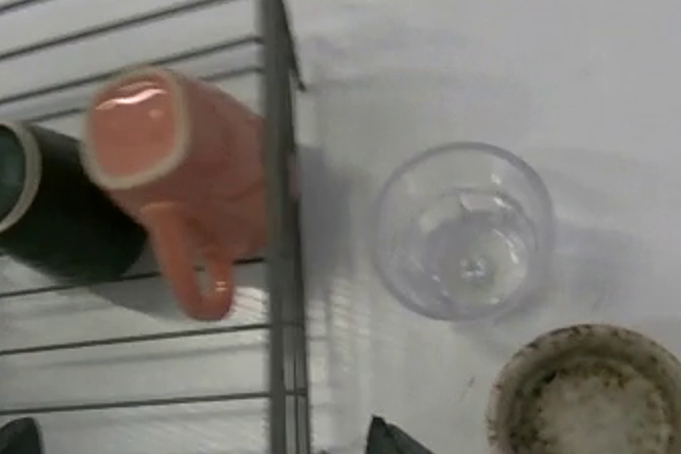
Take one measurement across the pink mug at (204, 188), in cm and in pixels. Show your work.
Actual size: about 9.1 cm
Opposite edges: (124, 74), (250, 255)
Size in pixels = sqrt((250 - 124)^2 + (255 - 74)^2) = 221 px
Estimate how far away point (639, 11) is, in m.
0.330
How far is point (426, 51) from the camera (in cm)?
36.2
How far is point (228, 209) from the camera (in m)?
0.306
